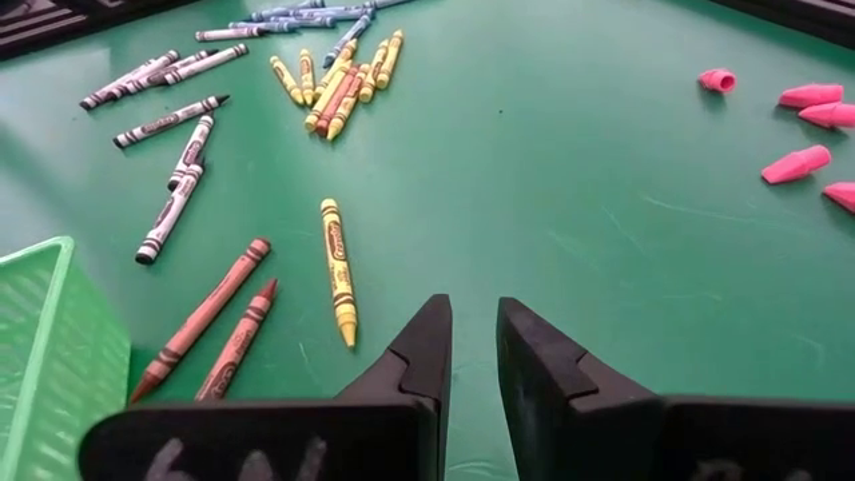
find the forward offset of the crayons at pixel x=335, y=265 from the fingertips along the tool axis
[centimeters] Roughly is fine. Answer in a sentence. The axial distance from the jaws to the crayons at pixel x=335, y=265 is 10 centimeters.
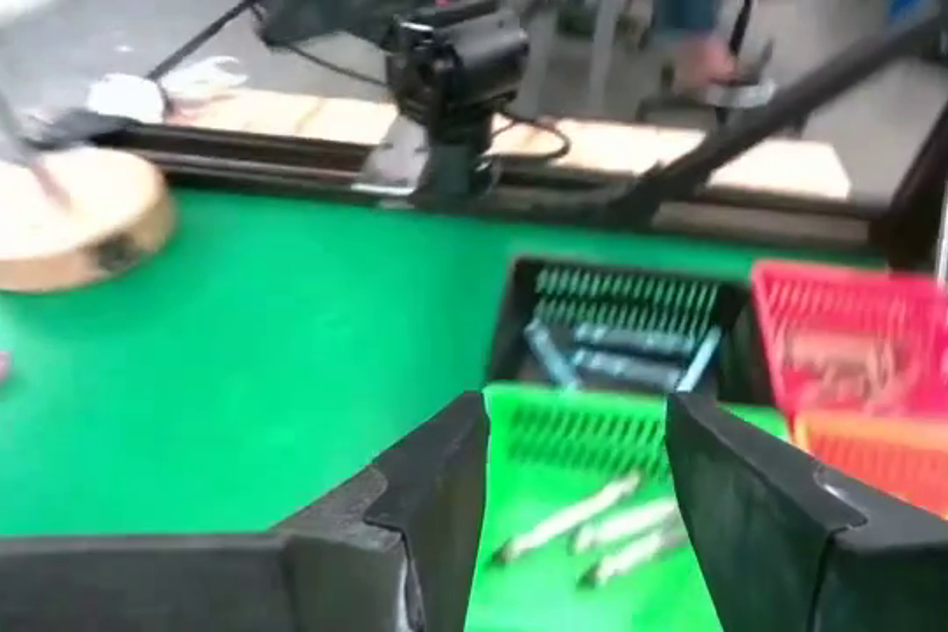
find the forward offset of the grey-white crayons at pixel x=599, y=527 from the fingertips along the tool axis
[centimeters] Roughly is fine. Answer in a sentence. The axial distance from the jaws to the grey-white crayons at pixel x=599, y=527 is 14 centimeters.
